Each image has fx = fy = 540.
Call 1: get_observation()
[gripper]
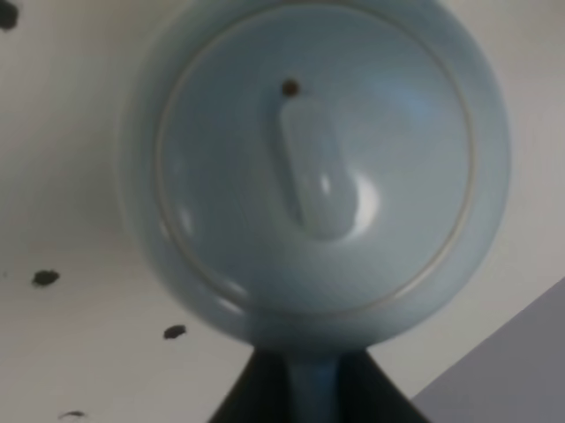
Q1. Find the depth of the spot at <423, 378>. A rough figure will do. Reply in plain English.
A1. Depth: 37 cm.

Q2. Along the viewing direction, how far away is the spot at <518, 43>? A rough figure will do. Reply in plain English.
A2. I'd estimate 23 cm.

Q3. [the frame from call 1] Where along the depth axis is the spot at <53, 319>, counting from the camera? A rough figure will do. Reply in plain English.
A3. I'd say 24 cm.

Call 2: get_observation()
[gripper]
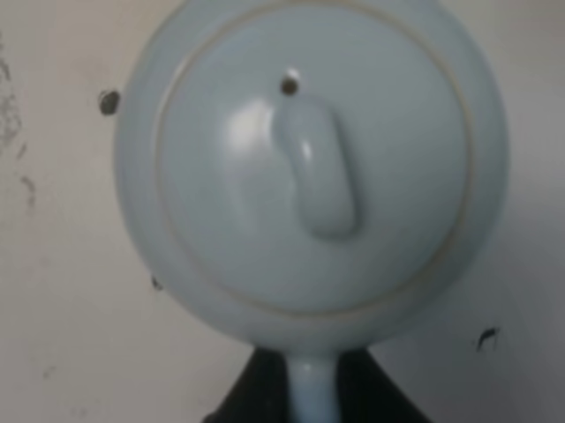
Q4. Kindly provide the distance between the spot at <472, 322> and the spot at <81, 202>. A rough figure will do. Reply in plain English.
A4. It's about 19 cm.

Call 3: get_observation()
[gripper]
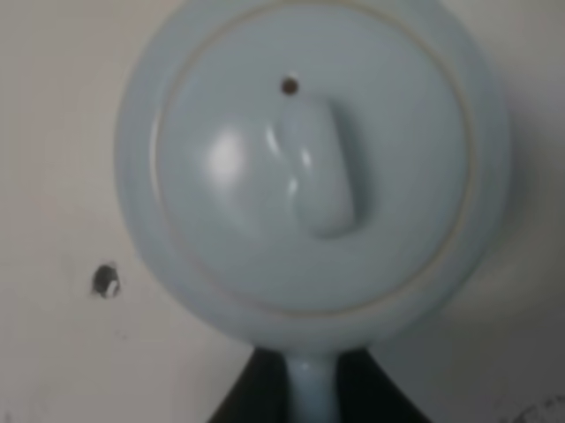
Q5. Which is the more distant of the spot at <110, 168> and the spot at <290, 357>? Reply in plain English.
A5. I'd go with the spot at <110, 168>.

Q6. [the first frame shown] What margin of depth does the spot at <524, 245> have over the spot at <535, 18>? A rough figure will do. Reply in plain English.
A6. By about 9 cm.

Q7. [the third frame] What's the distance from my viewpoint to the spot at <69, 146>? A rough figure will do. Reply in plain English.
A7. That's 17 cm.

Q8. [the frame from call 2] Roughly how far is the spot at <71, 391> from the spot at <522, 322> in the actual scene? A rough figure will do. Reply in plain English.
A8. It's about 21 cm.

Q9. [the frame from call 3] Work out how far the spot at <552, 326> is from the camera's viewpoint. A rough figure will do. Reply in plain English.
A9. 16 cm.

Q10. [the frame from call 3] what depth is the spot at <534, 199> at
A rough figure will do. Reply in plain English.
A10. Maybe 16 cm.

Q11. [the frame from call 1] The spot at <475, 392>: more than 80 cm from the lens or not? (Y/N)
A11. N

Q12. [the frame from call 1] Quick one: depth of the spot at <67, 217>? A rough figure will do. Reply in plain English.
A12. I'd estimate 21 cm.

